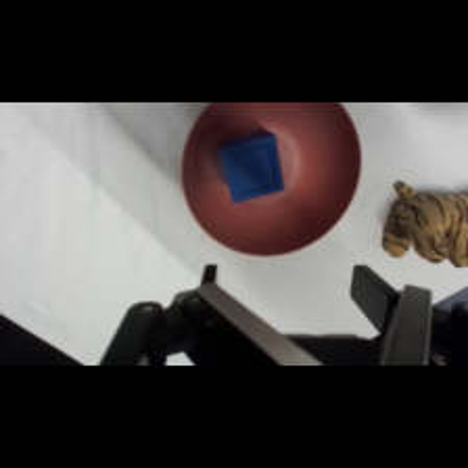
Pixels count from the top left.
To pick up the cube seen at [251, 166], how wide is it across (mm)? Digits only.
61
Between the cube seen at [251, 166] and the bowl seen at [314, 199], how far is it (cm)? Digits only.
8.4
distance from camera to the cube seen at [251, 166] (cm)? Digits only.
27.6
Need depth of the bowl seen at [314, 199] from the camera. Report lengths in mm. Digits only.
296
